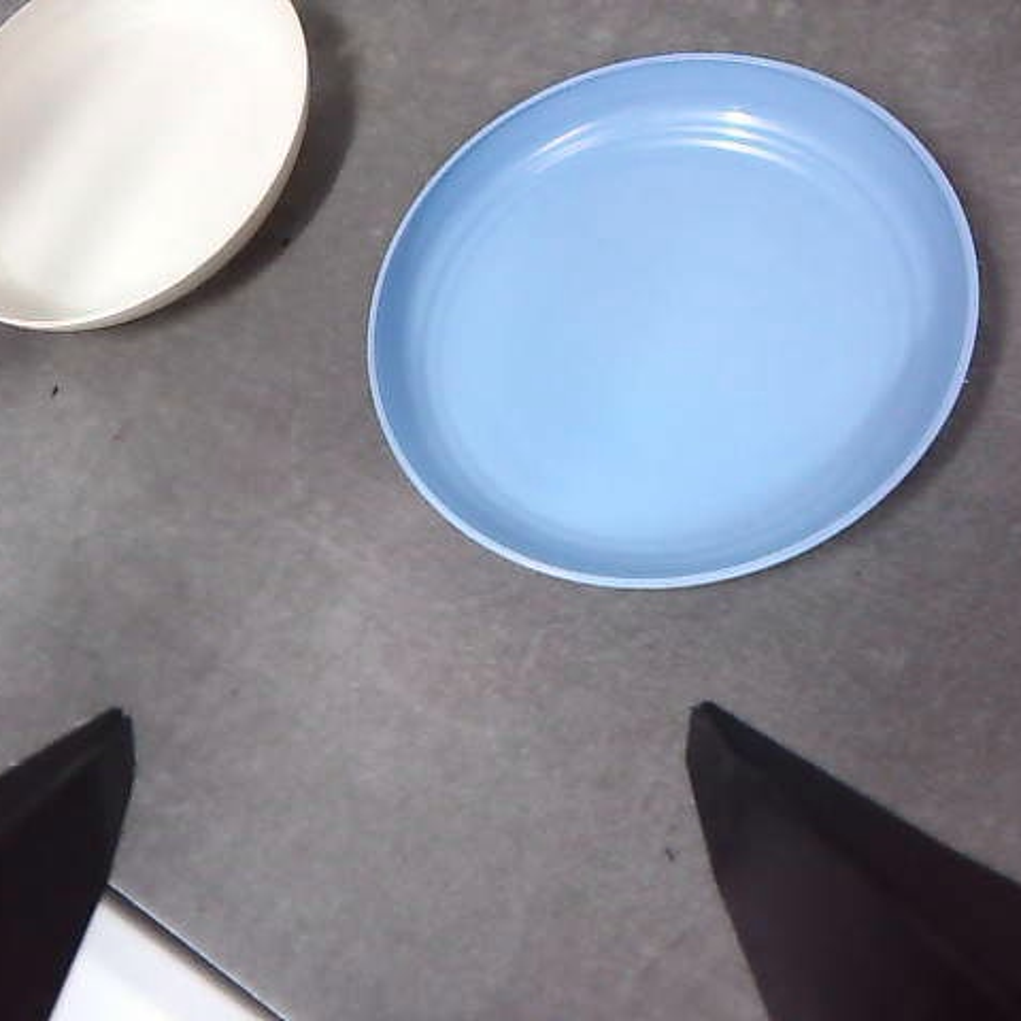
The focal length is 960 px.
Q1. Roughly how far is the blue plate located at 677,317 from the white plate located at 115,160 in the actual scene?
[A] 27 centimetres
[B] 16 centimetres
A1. [A]

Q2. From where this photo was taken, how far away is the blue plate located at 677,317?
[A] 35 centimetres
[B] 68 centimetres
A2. [A]

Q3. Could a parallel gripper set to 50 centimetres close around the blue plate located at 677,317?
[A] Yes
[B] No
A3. [A]

